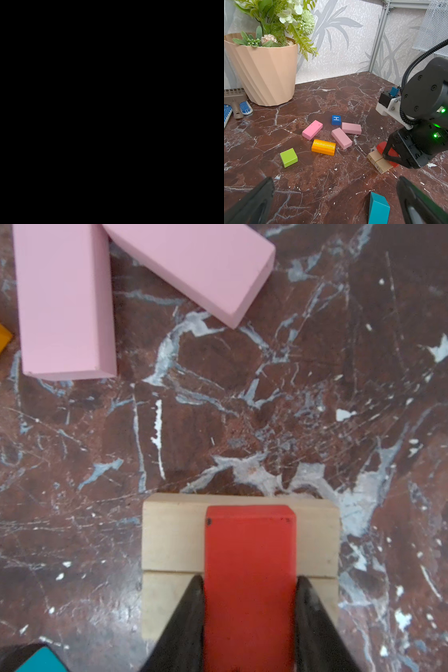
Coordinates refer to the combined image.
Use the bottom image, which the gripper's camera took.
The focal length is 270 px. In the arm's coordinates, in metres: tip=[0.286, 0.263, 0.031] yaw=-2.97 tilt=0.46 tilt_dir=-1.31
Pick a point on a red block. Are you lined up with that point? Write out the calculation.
Red block: at (248, 545)
Where the gripper would land: (243, 588)
Offset right in the picture ≈ 0.002 m
Offset up in the picture ≈ 0.017 m
Picture right, in the arm's axes = (cos(yaw), sin(yaw)) = (cos(-2.97), sin(-2.97)) = (-0.985, -0.171)
Picture up, in the arm's axes = (-sin(yaw), cos(yaw)) = (0.171, -0.985)
Move = offset right · picture right + offset up · picture up = 0.002 · (-0.985, -0.171) + 0.017 · (0.171, -0.985) = (0.001, -0.017) m
Target = tip + move = (0.286, 0.263) + (0.001, -0.017) = (0.287, 0.246) m
Length of the move = √(0.001² + (-0.017)²) = 0.017 m
Lined up (within 0.02 m)? 0.017 < 0.02, so yes
